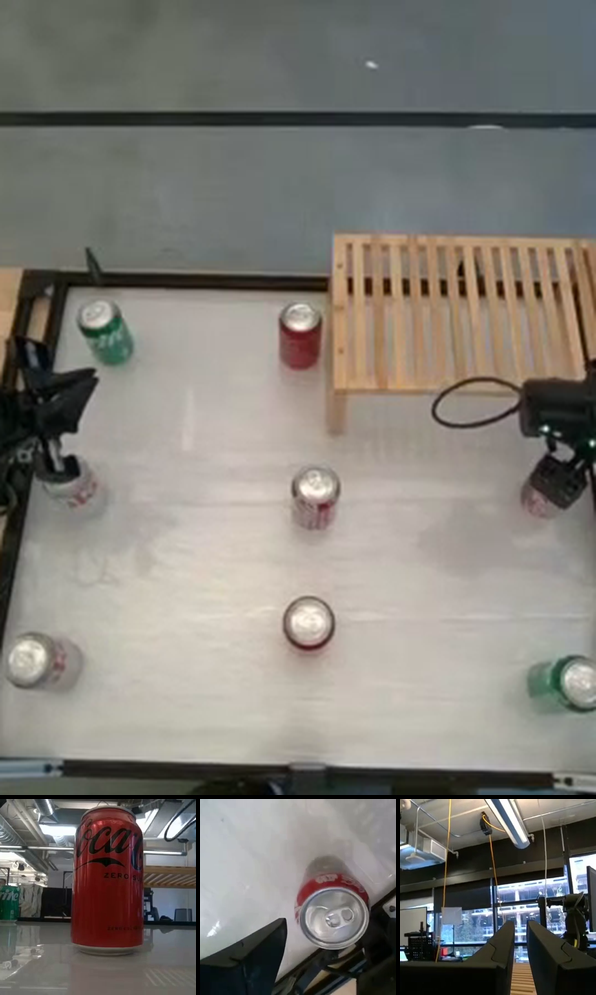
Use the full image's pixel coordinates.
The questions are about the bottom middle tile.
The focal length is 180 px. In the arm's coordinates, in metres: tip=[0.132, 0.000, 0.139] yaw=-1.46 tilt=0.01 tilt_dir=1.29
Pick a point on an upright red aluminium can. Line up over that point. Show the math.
Upright red aluminium can: pixel (334, 915)
Going straight down, the gripper lands at: (336, 903)
Gap right in the picture ~ -0.001 m
Gap up in the picture ~ -0.010 m
Picture right, in the arm's axes = (cos(yaw), sin(yaw)) = (cos(-1.46), sin(-1.46)) = (0.111, -0.994)
Picture up, in the arm's axes = (-sin(yaw), cos(yaw)) = (0.994, 0.111)
Move = gap right * picture right + gap up * picture up = -0.001 * (0.111, -0.994) + (-0.010) * (0.994, 0.111) = (-0.010, 0.000) m
Goal = tip + move = (0.132, 0.000) + (-0.010, 0.000) = (0.122, 0.000) m
Distance to move = sqrt((-0.010)**2 + 0.000**2) = 0.010 m
Already lined up (within 0.02 m)? 0.010 < 0.02, so yes
